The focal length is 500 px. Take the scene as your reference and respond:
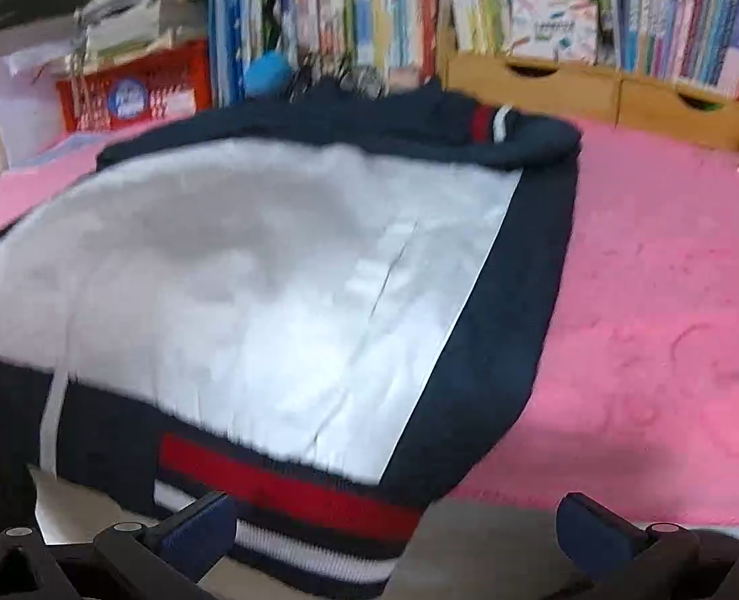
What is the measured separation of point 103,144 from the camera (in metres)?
0.706

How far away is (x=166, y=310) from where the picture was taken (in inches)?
8.28

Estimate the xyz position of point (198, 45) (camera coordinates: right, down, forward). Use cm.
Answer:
(-27.2, -41.3, 70.3)

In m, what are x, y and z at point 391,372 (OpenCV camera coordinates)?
(0.008, 0.026, 0.181)

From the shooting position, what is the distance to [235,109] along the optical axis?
1.736 feet

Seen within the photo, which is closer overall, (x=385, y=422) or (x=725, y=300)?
(x=385, y=422)

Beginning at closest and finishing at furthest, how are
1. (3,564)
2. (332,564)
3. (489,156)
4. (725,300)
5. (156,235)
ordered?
1. (3,564)
2. (332,564)
3. (725,300)
4. (156,235)
5. (489,156)

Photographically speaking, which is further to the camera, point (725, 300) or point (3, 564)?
point (725, 300)

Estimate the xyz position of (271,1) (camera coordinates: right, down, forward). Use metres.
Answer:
(-0.154, -0.471, 0.680)

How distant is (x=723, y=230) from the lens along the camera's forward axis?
1.001 feet

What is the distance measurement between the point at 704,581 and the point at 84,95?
1.056m

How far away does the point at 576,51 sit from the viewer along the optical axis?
1.898 feet

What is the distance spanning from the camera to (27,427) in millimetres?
211

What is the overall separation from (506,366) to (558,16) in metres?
0.595

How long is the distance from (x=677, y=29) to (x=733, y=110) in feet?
0.439

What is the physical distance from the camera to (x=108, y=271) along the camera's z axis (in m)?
0.238

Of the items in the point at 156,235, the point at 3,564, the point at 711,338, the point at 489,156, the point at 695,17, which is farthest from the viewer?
the point at 695,17

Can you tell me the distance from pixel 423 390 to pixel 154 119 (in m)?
0.814

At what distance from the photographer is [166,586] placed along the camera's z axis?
0.063 metres

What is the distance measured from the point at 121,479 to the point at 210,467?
0.051m

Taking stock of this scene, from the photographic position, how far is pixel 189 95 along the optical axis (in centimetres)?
75.5

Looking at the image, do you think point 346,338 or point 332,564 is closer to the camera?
point 332,564

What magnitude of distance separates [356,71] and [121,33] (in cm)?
40.5
